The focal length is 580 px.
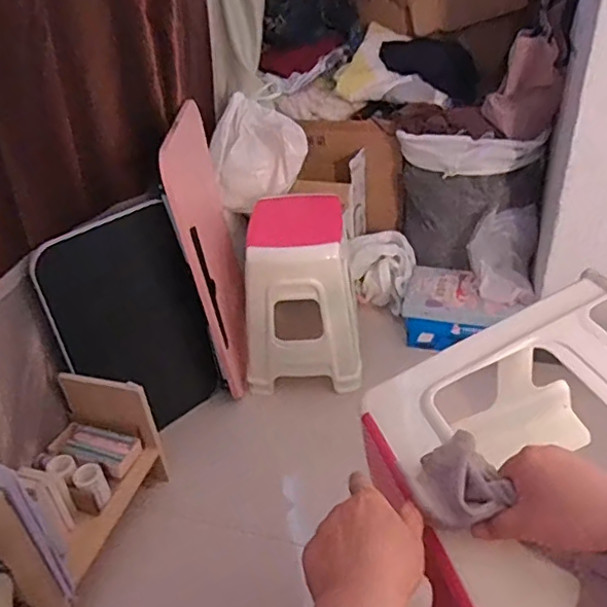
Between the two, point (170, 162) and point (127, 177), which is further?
point (127, 177)

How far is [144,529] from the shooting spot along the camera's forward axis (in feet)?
3.422

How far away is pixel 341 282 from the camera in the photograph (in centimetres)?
116.8

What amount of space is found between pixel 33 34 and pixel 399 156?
859 mm

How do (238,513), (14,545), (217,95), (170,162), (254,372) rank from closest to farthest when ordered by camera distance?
(14,545)
(170,162)
(238,513)
(254,372)
(217,95)

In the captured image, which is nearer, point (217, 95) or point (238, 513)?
point (238, 513)

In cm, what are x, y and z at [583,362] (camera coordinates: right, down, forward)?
(27.6, 5.8, 56.8)

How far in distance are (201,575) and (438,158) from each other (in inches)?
39.30

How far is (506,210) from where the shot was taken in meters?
1.302

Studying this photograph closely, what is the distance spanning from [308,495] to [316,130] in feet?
2.933

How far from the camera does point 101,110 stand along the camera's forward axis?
1073 mm

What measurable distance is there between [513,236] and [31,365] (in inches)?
40.64

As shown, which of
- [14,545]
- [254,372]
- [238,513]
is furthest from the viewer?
[254,372]

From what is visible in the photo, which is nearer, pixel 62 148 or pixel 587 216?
pixel 62 148

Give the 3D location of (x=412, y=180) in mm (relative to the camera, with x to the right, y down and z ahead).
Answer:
(263, -298, 1396)

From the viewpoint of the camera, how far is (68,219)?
3.407 feet

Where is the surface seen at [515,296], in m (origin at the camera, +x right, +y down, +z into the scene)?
(0.473, -0.015, 1.283)

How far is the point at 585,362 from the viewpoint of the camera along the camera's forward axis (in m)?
0.567

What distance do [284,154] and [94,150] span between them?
48.9 cm

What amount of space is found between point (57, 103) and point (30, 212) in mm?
197

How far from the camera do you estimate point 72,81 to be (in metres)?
1.003

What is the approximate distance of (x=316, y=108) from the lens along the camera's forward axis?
155.7cm

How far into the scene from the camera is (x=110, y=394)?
3.297ft
